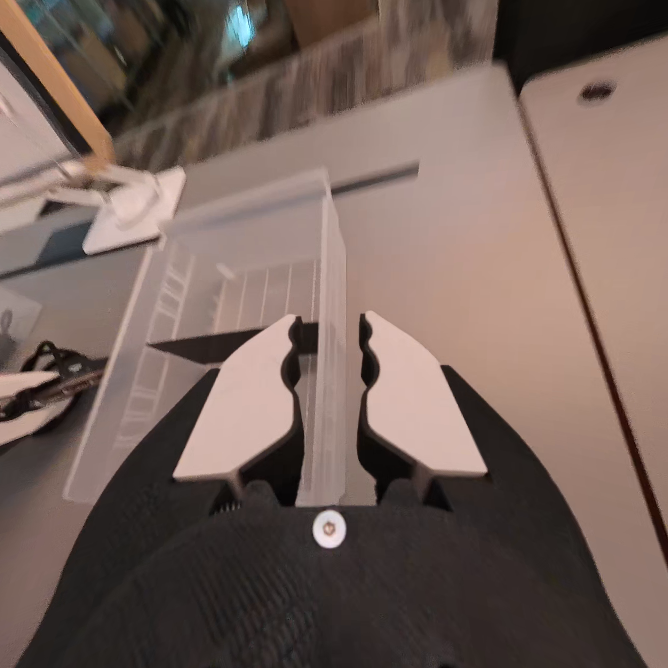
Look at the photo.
[request] How far from the black divider seen at (216, 343) is the spot at pixel (20, 48)? Reply in plain English.
[reply] It's about 0.38 m.
[request] Which would the camera see as farther away: the black divider seen at (216, 343) or the spot at pixel (221, 12)? Reply in plain English.
[reply] The spot at pixel (221, 12), it's more distant.
[request] Compute the norm of the vector from the spot at pixel (92, 71) to the spot at pixel (175, 50). Reply in plain English.
[reply] About 1.14 m.
[request] Looking at this photo, would you say the spot at pixel (201, 425) is nearer to the camera than the spot at pixel (434, 187)? Write 1 for yes and 0 for no.
[reply] 1
[request] camera to the spot at pixel (175, 50) distance pls
Reply in plain English.
[reply] Approximately 3.27 m.
[request] the depth at the spot at pixel (92, 71)? Reply in plain English.
[reply] 2.61 m or so.
[request] Which of these two is further from the camera: the spot at pixel (204, 92), the spot at pixel (20, 48)? Reply in plain English.
[reply] The farther one is the spot at pixel (204, 92).
